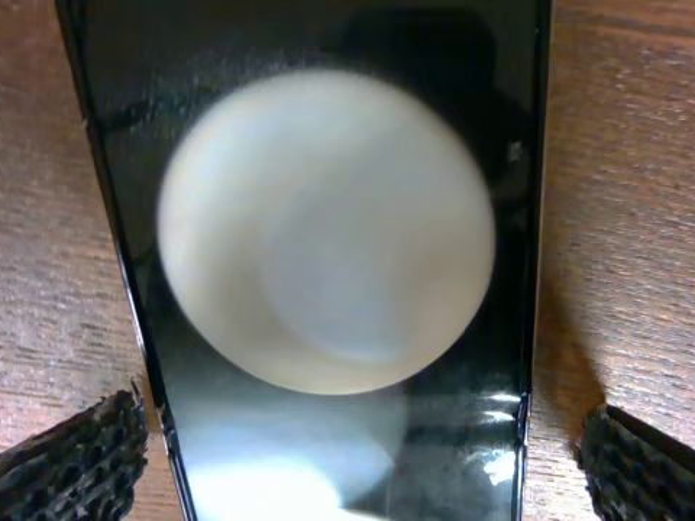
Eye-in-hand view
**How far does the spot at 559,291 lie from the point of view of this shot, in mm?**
Approximately 88 millimeters.

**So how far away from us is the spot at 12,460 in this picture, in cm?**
Approximately 6.9 centimeters.

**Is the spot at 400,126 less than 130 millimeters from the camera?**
Yes.

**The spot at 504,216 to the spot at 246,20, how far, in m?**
Approximately 0.054 meters.

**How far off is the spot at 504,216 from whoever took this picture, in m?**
Approximately 0.081 meters.

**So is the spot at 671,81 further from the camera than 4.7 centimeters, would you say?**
Yes.

